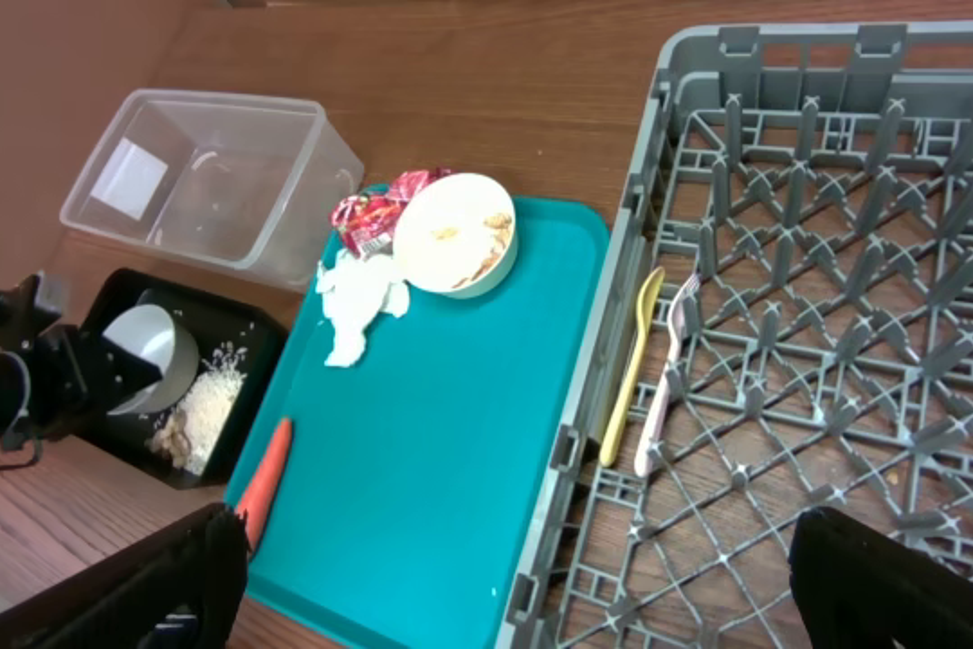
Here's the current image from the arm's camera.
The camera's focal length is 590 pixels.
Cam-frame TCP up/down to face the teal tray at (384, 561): down
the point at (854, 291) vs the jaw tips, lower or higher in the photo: higher
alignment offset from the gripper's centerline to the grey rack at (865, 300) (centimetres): right 25.2 and down 9.1
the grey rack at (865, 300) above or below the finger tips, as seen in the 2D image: above
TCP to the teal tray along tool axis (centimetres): 28.8
